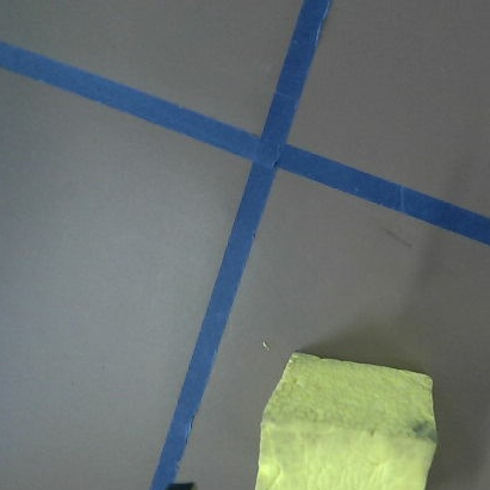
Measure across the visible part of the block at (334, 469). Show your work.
True span ≈ 5.5 cm
Edge pixels: (259, 458), (425, 484)
Span in pixels = √((425 − 259)² + (484 − 458)²) = 168 px
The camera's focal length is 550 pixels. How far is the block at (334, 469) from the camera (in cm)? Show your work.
Distance = focal length × true span ÷ span in pixels = 550 × 5.5 ÷ 168 = 18.0 cm
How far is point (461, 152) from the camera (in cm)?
20.7
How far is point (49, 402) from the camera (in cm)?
25.9
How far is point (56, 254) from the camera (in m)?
0.240
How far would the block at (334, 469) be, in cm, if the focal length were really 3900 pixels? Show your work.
Distance = focal length × true span ÷ span in pixels = 3900 × 5.5 ÷ 168 = 127.7 cm
